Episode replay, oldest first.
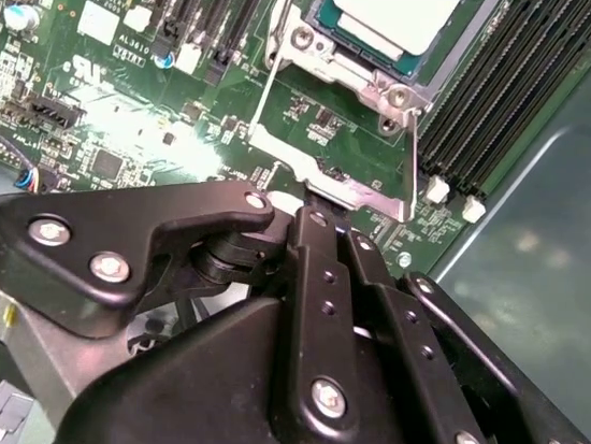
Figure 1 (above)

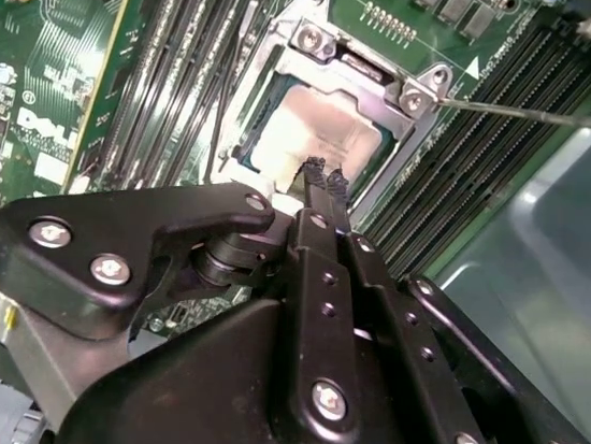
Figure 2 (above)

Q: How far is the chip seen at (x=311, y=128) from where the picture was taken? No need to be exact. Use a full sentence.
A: Measured from the camera, the chip seen at (x=311, y=128) is 168 mm away.
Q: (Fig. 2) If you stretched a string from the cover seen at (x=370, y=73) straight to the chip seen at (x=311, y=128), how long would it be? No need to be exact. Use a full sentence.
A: The Euclidean distance from the cover seen at (x=370, y=73) to the chip seen at (x=311, y=128) measures 30 mm.
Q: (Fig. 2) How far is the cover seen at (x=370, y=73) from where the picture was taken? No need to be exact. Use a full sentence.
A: The z-distance from the camera to the cover seen at (x=370, y=73) is 160 mm.
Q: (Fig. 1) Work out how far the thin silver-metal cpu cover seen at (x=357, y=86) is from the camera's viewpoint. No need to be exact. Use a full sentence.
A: The camera's distance to the thin silver-metal cpu cover seen at (x=357, y=86) comes out to 174 mm.
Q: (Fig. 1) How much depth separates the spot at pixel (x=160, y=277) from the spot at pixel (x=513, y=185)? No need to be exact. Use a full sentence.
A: The distance from the camera to the spot at pixel (x=513, y=185) minus the distance to the spot at pixel (x=160, y=277) comes out to 102 mm.
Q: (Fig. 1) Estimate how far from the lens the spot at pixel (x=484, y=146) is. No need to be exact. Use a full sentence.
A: The distance between the lens and the spot at pixel (x=484, y=146) is 190 mm.
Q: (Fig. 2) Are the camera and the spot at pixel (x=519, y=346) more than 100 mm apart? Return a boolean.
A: true
